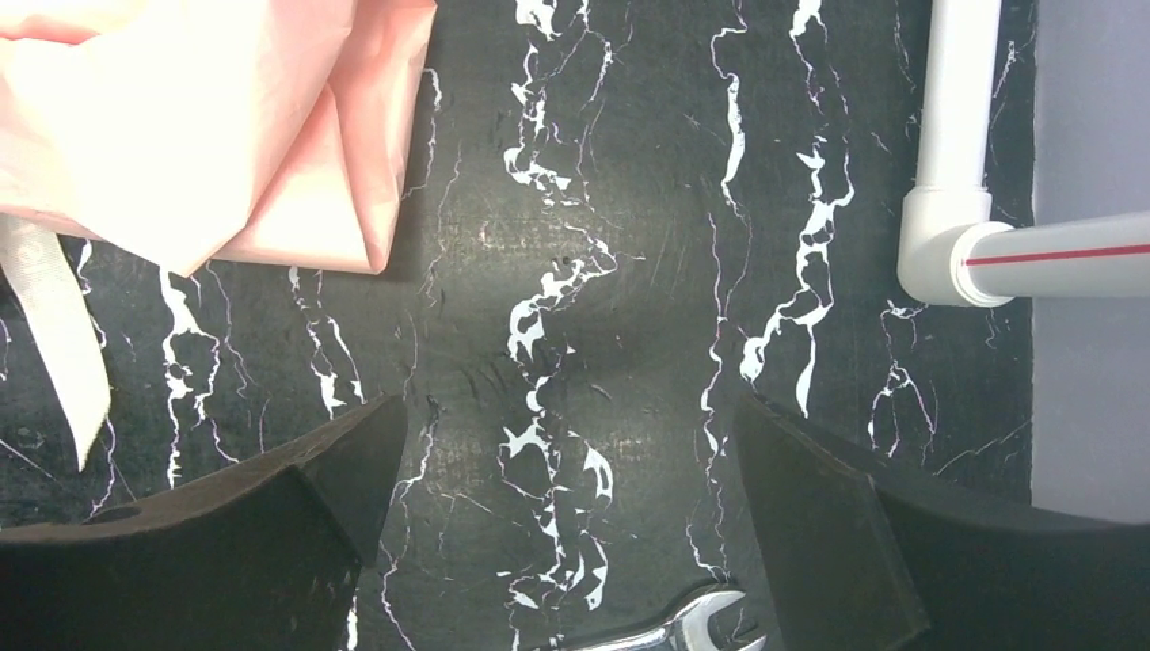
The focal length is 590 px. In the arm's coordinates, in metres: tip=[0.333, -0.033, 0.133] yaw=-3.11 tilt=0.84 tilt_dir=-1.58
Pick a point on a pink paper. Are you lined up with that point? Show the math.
Pink paper: pixel (205, 115)
Going straight down, the gripper lands at: (555, 363)
Offset right in the image ≈ -0.112 m
Offset up in the image ≈ 0.087 m
Image right, in the arm's axes = (cos(yaw), sin(yaw)) = (cos(-3.11), sin(-3.11)) = (-1.000, -0.032)
Image up, in the arm's axes = (-sin(yaw), cos(yaw)) = (0.032, -1.000)
Move = offset right × image right + offset up × image up = -0.112 × (-1.000, -0.032) + 0.087 × (0.032, -1.000) = (0.115, -0.083) m
Target = tip + move = (0.333, -0.033) + (0.115, -0.083) = (0.448, -0.116) m
Distance to move = √(0.115² + (-0.083)²) = 0.142 m
Lined up (within 0.02 m)? 0.142 ≥ 0.02, so no
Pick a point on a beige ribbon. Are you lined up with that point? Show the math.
Beige ribbon: pixel (34, 263)
Going straight down, the gripper lands at: (555, 363)
Offset right in the image ≈ -0.222 m
Offset up in the image ≈ 0.044 m
Image right, in the arm's axes = (cos(yaw), sin(yaw)) = (cos(-3.11), sin(-3.11)) = (-1.000, -0.032)
Image up, in the arm's axes = (-sin(yaw), cos(yaw)) = (0.032, -1.000)
Move = offset right × image right + offset up × image up = -0.222 × (-1.000, -0.032) + 0.044 × (0.032, -1.000) = (0.223, -0.037) m
Target = tip + move = (0.333, -0.033) + (0.223, -0.037) = (0.556, -0.070) m
Distance to move = √(0.223² + (-0.037)²) = 0.226 m
Lined up (within 0.02 m)? 0.226 ≥ 0.02, so no
